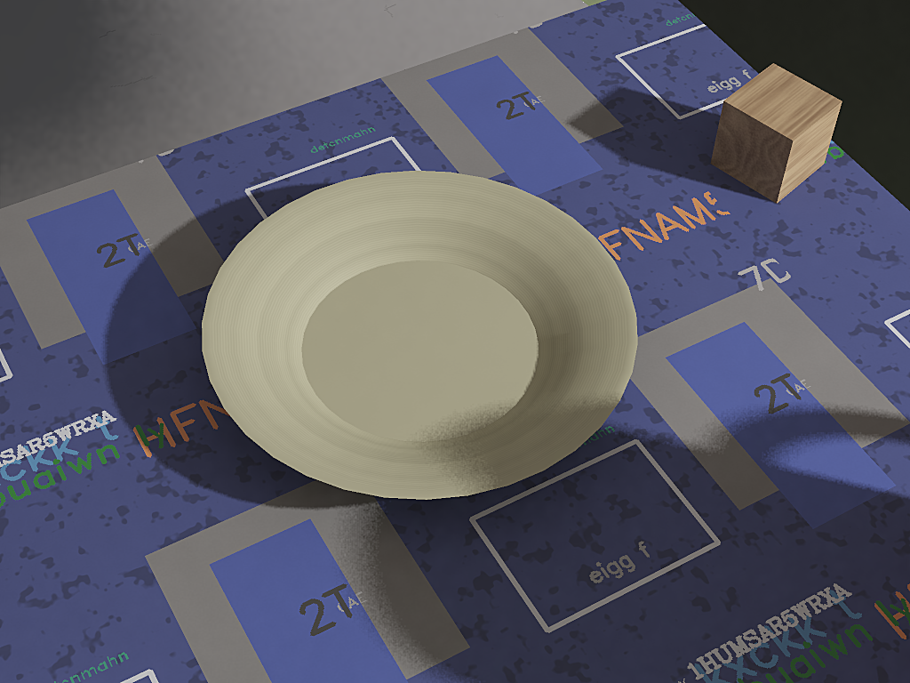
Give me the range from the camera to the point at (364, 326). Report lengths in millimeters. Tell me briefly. Maybe 477 millimetres.
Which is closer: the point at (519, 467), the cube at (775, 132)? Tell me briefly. Closer: the point at (519, 467)
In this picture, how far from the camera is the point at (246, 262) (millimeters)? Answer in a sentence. The depth is 478 millimetres.
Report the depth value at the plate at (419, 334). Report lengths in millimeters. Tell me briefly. 475 millimetres, roughly.
